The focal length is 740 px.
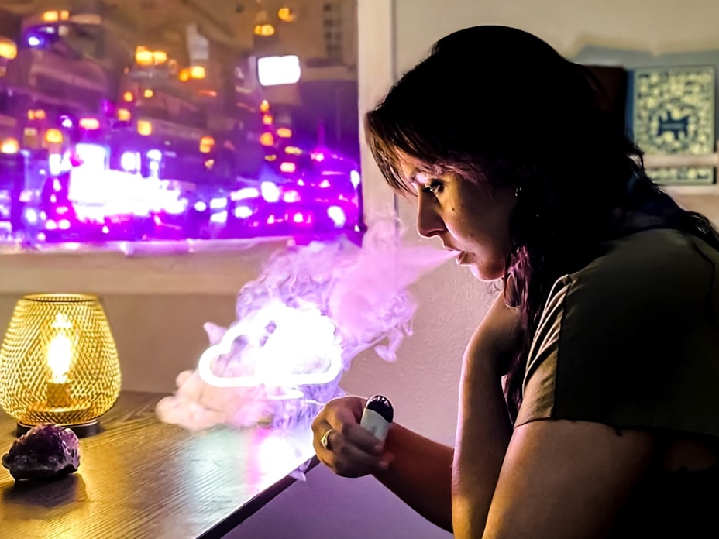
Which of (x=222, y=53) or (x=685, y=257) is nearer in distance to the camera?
(x=685, y=257)

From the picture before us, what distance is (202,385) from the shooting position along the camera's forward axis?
142 centimetres

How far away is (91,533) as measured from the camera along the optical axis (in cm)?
86

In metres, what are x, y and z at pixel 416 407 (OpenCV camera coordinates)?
(0.12, 0.28, 1.52)

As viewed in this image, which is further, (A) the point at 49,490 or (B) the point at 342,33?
(B) the point at 342,33

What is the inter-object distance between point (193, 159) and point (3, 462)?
2.54 feet

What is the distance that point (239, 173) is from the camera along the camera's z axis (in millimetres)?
1581

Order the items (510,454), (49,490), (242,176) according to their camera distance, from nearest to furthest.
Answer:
(510,454) < (49,490) < (242,176)

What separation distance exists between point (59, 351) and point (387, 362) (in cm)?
63

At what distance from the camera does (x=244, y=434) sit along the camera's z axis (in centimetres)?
130

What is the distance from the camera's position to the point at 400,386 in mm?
1522

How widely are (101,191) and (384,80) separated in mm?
687

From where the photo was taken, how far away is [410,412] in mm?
1518

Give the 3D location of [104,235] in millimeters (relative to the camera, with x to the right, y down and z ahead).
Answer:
(-572, -77, 1661)

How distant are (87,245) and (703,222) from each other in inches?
51.2

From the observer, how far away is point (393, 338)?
152 cm

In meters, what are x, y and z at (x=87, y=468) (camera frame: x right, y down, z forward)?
(-0.41, 0.30, 1.11)

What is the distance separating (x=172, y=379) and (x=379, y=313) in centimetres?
51

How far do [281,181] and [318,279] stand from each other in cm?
23

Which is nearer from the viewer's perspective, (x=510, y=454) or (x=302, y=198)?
(x=510, y=454)

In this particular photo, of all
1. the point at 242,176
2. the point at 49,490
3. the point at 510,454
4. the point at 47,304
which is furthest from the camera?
the point at 242,176

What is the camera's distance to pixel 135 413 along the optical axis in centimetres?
144

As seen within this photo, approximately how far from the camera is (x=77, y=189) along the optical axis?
168 centimetres
